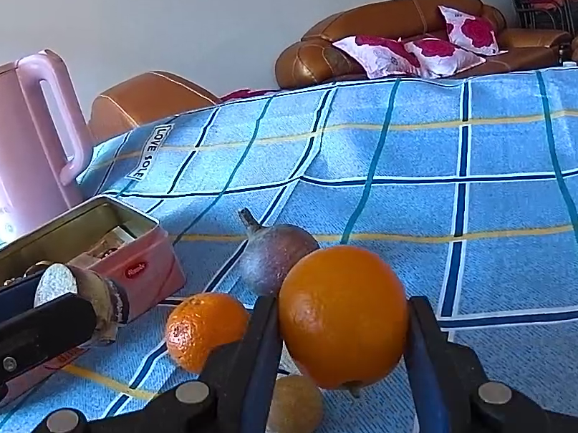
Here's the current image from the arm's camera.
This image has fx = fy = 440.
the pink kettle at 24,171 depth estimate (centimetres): 43.8
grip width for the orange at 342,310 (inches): 1.3
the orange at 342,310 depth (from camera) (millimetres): 102
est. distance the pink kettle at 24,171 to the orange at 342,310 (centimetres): 51.3
